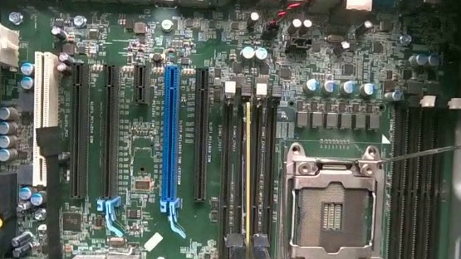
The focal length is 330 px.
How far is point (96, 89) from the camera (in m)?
0.221
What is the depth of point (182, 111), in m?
0.226
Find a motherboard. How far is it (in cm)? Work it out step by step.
Position in the image: (212, 125)
Opposite edges: (2, 166), (443, 166)
Size in pixels = 443 − 2 = 441 px
Actual size ≈ 31.0 cm
Distance from the camera = focal length × actual size ÷ size in pixels = 330 × 31.0 ÷ 441 = 23.2 cm
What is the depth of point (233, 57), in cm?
22.6
